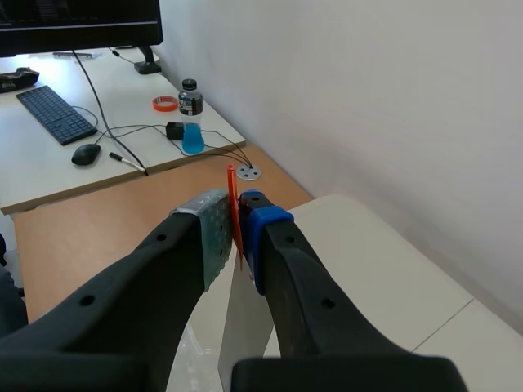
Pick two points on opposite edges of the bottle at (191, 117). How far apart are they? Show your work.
True size ≈ 22.4 cm
Edges: (190, 79), (192, 153)
Size in pixels = sqrt((192 - 190)^2 + (153 - 79)^2) = 74 px
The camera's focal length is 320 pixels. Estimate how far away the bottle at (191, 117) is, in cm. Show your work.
Distance from the camera = focal length * true size / size in pixels = 320 * 22.4 / 74 = 96.9 cm
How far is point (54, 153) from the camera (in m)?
0.94
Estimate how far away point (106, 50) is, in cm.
156.5
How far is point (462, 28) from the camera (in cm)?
47.2
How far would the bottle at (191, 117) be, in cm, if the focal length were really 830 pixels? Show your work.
Distance from the camera = focal length * true size / size in pixels = 830 * 22.4 / 74 = 251.2 cm
